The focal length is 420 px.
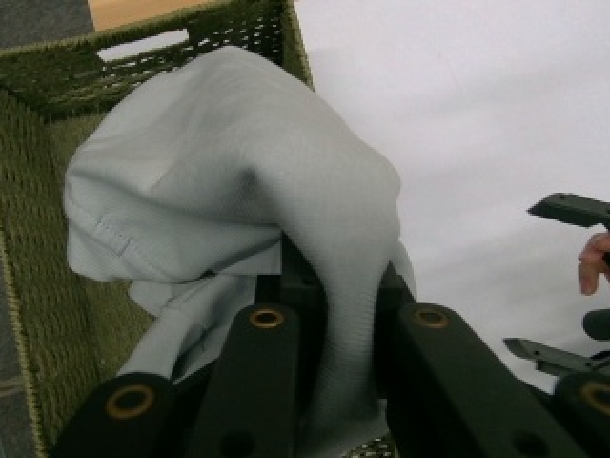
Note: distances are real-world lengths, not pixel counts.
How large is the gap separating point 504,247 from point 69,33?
1.22 metres

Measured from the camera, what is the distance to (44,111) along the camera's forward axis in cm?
39.2

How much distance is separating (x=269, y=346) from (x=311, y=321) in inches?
0.82

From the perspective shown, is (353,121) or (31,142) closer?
(31,142)

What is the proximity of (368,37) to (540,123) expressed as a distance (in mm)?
206

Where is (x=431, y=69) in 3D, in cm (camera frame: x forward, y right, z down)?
(44.9, 13.5, -17.0)

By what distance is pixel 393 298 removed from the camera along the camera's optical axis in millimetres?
86

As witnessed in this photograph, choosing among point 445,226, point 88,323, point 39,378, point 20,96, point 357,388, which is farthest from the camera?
point 445,226

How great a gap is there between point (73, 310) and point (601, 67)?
1.966 ft

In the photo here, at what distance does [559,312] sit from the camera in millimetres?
445

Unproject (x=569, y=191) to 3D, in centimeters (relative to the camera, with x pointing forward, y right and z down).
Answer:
(45.4, 28.1, -4.0)

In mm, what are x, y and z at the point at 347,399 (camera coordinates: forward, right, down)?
(86, 9, 35)

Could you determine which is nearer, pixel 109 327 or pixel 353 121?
pixel 109 327

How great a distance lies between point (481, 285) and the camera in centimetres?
44.0

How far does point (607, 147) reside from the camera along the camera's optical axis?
460 millimetres

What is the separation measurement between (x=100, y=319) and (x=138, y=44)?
28.6 centimetres

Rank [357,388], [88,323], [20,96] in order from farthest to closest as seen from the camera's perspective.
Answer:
[88,323] > [20,96] > [357,388]

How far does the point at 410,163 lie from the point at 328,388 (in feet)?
1.27

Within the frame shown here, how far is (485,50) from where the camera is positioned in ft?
1.49

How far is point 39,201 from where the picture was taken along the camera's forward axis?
1.175 feet

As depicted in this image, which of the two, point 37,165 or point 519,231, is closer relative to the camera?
point 37,165

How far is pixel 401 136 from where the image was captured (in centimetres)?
44.3

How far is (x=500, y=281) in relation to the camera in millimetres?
442
